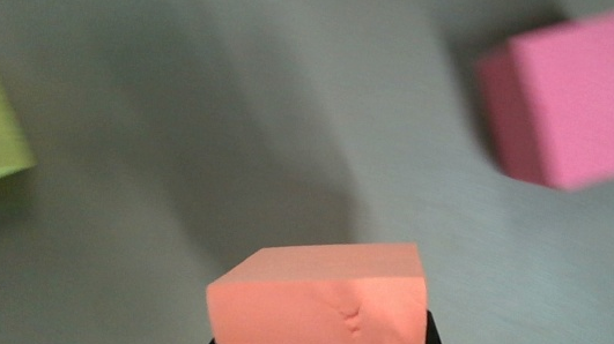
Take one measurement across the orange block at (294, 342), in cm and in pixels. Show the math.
Actual size ≈ 5.9 cm
Edges: (216, 342), (423, 342)
Size in pixels = 423 − 216 = 207 px
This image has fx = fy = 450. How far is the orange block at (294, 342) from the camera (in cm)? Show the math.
Distance = focal length × actual size / size in pixels = 450 × 5.9 / 207 = 12.8 cm
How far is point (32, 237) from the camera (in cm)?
23.1
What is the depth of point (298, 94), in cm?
23.0
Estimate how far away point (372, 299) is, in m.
0.122
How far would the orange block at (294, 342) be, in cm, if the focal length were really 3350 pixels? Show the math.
Distance = focal length × actual size / size in pixels = 3350 × 5.9 / 207 = 95.5 cm
